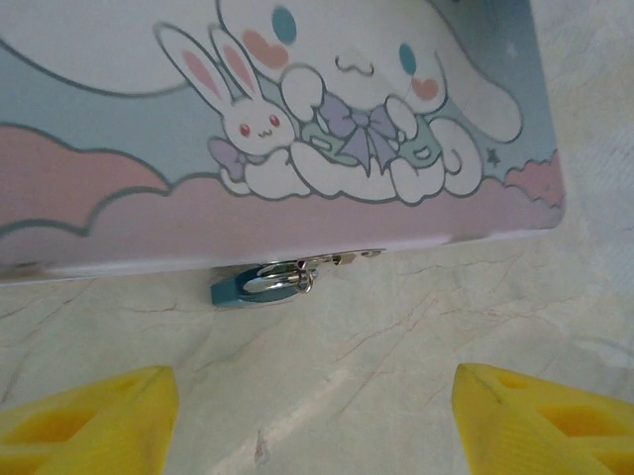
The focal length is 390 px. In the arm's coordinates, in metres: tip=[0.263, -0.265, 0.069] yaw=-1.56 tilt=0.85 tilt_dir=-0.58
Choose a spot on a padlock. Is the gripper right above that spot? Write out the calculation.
Padlock: pixel (253, 287)
Where the gripper would land: (234, 367)
Error right in the image: about -0.005 m (as if seen from straight overhead; perspective puts the point's pixel right of the landing spot)
Error up in the image: about 0.026 m
Image right, in the arm's axes = (cos(yaw), sin(yaw)) = (cos(-1.56), sin(-1.56)) = (0.011, -1.000)
Image up, in the arm's axes = (-sin(yaw), cos(yaw)) = (1.000, 0.011)
Move = error right * image right + error up * image up = -0.005 * (0.011, -1.000) + 0.026 * (1.000, 0.011) = (0.026, 0.005) m
New position = tip + move = (0.263, -0.265) + (0.026, 0.005) = (0.289, -0.260) m
Length of the move = sqrt(0.026^2 + 0.005^2) = 0.026 m
Lined up (within 0.02 m)? 0.026 >= 0.02, so no
